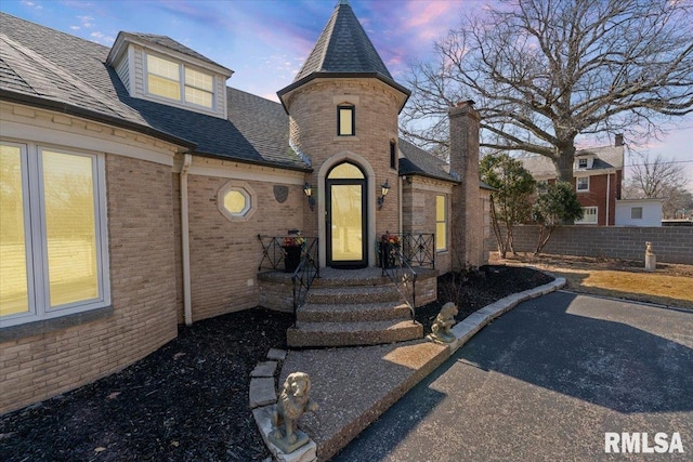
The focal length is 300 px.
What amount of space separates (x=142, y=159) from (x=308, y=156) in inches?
172

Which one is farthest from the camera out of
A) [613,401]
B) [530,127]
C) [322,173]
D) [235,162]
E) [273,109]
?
[530,127]

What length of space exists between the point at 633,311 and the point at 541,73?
46.4 ft

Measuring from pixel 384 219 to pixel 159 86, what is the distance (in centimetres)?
693

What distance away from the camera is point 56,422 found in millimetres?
3303

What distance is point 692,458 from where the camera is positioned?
2982 millimetres

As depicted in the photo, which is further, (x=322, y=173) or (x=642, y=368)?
(x=322, y=173)

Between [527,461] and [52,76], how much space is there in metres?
7.67

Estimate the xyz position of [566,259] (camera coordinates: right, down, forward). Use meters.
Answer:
(12.29, 1.57, 16.64)

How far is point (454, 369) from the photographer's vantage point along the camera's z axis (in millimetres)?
4828

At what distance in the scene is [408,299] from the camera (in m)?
7.17

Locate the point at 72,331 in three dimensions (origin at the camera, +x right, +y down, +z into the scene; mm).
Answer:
(-3647, 1338, 3965)

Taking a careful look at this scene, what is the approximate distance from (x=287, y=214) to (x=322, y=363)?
4.43 meters

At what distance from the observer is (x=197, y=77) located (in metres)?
8.41

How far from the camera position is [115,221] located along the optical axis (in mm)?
4484

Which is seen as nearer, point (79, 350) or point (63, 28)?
point (79, 350)

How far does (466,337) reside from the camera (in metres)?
5.85

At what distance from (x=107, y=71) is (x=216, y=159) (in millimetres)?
4263

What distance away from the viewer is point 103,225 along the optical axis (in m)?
4.36

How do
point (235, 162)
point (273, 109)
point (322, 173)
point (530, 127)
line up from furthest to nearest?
point (530, 127) > point (273, 109) > point (322, 173) > point (235, 162)

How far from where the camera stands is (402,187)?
942cm

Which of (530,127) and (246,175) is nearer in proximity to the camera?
(246,175)

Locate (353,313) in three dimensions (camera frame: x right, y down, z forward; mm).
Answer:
(137, 1602, 5809)
